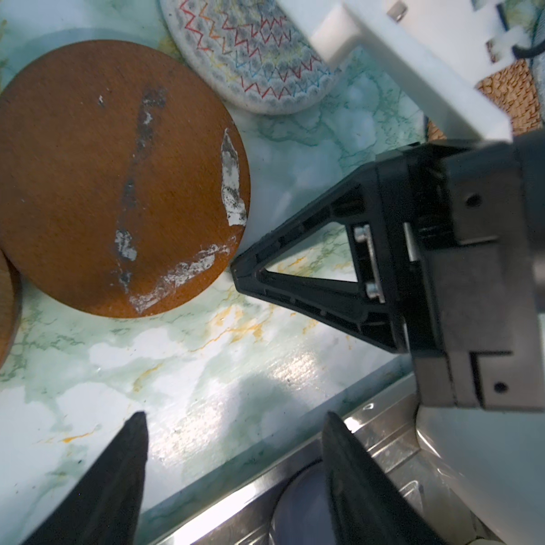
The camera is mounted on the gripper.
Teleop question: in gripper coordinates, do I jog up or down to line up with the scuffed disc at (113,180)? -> up
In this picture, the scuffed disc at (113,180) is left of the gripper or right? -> left
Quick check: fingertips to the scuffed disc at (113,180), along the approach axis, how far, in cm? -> roughly 6.7 centimeters
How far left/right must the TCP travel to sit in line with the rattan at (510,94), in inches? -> right 7.8 inches
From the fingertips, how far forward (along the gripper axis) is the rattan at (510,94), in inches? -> roughly 6.9 inches
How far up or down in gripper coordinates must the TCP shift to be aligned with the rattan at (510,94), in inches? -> up 3.3 inches
